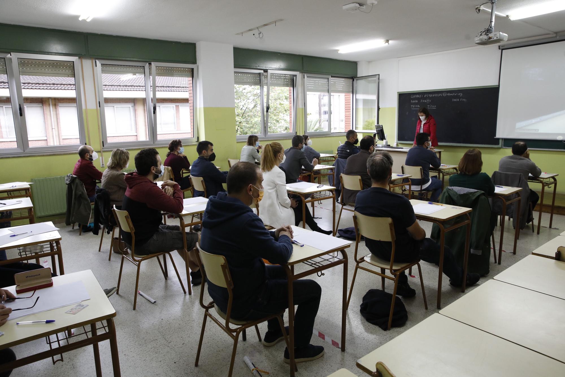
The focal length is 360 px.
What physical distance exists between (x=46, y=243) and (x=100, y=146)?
3.86 metres

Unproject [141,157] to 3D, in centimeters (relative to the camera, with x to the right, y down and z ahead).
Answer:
(-114, -25, 291)

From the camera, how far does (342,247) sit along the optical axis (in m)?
2.13

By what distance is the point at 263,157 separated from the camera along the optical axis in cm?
364

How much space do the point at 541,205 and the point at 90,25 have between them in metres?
6.74

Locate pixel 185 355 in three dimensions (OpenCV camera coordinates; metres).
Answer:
(-0.63, 1.07, 2.33)

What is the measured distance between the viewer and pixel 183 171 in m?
5.94

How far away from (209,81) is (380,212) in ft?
16.9

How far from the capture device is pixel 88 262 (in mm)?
3971

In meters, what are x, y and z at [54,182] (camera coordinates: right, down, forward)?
(-3.49, -0.09, 5.53)

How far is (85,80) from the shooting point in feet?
18.9

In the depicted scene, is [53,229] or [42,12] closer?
[53,229]

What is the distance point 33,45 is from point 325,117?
6.07 meters

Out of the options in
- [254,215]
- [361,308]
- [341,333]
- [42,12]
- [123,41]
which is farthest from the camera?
[123,41]

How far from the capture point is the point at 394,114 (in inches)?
349

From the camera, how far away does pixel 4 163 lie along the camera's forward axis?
5.21 meters

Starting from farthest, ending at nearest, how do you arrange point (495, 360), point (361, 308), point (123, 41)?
1. point (123, 41)
2. point (361, 308)
3. point (495, 360)

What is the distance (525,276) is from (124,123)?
6.23 metres

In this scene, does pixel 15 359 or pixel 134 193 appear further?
pixel 134 193

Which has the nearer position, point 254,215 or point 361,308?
point 254,215

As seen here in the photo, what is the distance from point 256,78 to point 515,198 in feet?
18.1

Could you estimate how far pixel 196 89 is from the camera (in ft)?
22.5

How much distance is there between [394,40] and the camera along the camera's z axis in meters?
6.64
